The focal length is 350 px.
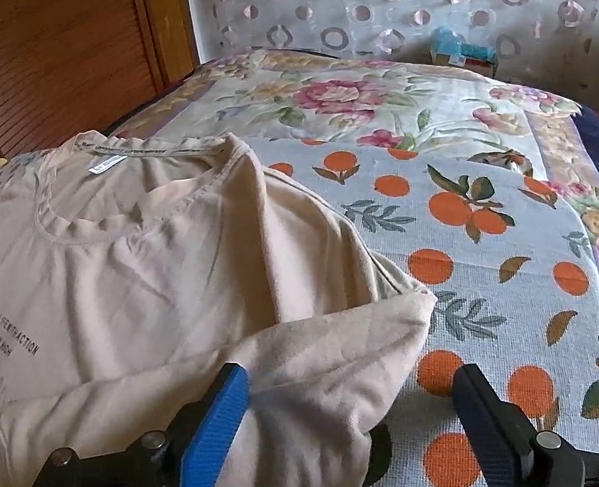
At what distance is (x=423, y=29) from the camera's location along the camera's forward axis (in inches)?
57.11

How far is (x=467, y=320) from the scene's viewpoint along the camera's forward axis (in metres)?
0.122

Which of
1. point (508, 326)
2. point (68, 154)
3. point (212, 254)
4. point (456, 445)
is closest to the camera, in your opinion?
point (456, 445)

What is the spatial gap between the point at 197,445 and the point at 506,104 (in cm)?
98.8

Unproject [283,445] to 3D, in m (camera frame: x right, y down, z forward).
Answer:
(-0.007, 0.063, 0.099)

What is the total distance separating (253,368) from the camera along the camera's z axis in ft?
0.374

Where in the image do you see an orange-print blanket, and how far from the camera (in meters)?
(495,263), 0.139 meters

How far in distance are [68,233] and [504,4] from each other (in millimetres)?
1859

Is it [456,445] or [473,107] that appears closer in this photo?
[456,445]

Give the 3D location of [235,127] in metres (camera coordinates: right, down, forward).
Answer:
(-0.143, -0.250, 0.732)

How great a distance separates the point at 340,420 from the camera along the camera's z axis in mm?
97

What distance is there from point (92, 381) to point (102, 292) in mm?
47

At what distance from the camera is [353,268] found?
138 millimetres

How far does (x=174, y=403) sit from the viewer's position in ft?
0.371

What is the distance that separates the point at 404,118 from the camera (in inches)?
27.51

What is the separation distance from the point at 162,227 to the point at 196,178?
1.47 inches

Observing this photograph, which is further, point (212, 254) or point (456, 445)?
point (212, 254)

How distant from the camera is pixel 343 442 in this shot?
93 millimetres
